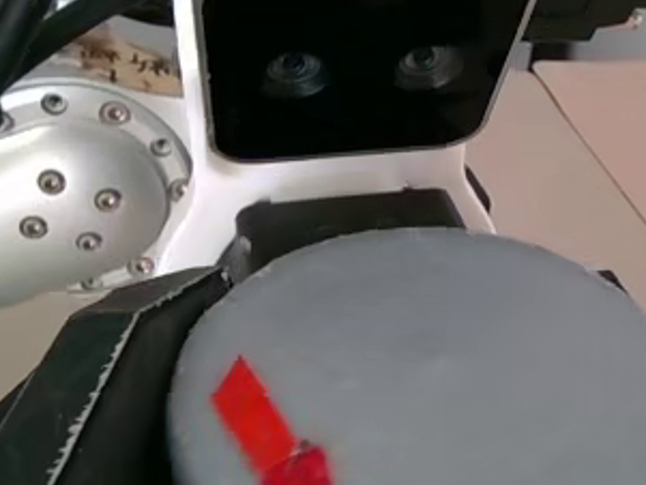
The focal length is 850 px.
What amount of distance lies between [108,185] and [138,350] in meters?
0.125

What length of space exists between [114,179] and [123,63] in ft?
0.088

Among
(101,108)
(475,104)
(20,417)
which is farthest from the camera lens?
(101,108)

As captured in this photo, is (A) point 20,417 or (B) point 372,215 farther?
(B) point 372,215

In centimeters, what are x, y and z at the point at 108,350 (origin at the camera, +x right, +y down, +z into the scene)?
(-1.7, 0.9, 7.2)

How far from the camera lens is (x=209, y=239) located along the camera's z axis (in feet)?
0.465

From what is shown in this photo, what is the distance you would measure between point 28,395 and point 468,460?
0.115ft

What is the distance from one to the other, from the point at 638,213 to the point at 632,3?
0.406 metres

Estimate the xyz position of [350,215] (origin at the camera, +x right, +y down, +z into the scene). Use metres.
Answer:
(0.005, -0.004, 0.132)

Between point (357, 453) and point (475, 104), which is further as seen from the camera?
point (475, 104)

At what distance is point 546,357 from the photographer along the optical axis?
80 millimetres

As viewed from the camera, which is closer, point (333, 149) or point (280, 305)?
point (280, 305)

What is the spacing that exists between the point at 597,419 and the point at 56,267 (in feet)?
0.506

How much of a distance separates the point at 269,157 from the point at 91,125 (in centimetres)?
8.2

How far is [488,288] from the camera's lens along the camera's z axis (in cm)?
8.9

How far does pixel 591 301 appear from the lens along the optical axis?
8.7 cm

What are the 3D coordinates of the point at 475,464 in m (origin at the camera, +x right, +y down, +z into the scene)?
(0.013, 0.018, 0.069)

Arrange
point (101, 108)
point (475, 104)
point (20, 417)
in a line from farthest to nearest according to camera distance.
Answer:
point (101, 108)
point (475, 104)
point (20, 417)

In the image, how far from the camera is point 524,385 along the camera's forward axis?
77 millimetres

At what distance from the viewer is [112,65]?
0.639 ft

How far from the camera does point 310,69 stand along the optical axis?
0.108 m

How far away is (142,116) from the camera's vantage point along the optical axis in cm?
19.4

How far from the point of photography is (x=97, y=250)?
20.0cm
